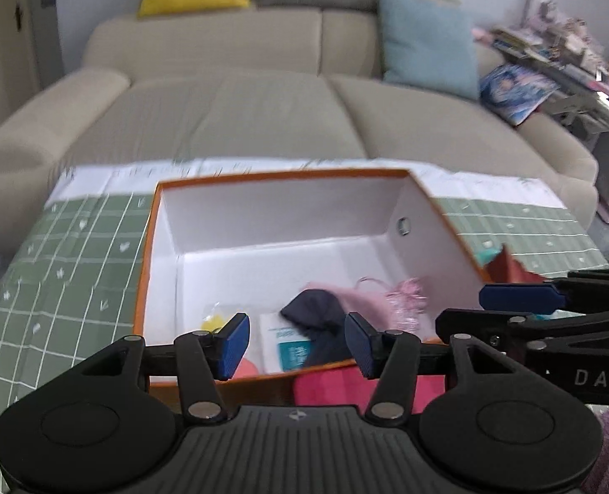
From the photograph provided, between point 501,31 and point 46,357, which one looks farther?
point 501,31

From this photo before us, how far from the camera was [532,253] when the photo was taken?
0.450m

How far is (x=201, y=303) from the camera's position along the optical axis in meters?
0.328

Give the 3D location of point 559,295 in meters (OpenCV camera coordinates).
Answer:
(0.141, 0.027, 0.128)

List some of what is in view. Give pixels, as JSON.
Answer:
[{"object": "pink ball", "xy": [247, 369]}]

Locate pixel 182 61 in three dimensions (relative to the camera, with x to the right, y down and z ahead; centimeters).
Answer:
(-43.7, -67.1, 91.7)

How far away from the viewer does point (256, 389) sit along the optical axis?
177 mm

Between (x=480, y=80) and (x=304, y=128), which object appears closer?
(x=304, y=128)

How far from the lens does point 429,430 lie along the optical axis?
0.161ft

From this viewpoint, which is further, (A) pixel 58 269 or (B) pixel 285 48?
(B) pixel 285 48

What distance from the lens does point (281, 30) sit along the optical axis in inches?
36.40

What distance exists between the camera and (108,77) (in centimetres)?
81.2

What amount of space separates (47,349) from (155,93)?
31.21 inches

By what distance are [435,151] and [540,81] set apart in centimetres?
78.3

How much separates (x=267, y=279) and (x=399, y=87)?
0.883m

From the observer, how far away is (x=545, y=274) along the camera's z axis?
41.7 cm

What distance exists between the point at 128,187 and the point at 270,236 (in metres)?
0.277

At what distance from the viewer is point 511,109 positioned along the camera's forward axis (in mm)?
894
